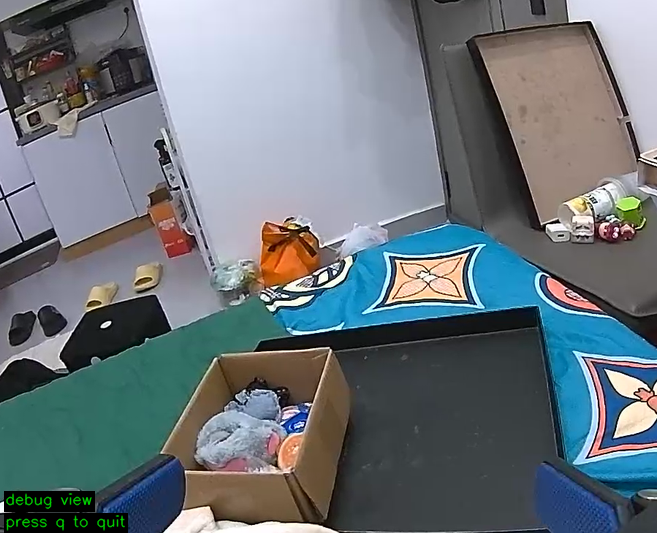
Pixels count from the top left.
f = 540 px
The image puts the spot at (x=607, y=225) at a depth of 0.9 m.
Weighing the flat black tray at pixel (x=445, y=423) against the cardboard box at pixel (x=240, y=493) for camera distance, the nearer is the cardboard box.
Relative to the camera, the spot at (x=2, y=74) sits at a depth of 2.7 m.
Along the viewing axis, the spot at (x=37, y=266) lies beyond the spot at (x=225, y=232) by 1.1 m.
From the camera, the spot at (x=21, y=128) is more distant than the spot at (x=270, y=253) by 0.8 m.
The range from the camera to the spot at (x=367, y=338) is 0.7 m.
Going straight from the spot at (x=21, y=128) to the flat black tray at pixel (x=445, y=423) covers 2.8 m.
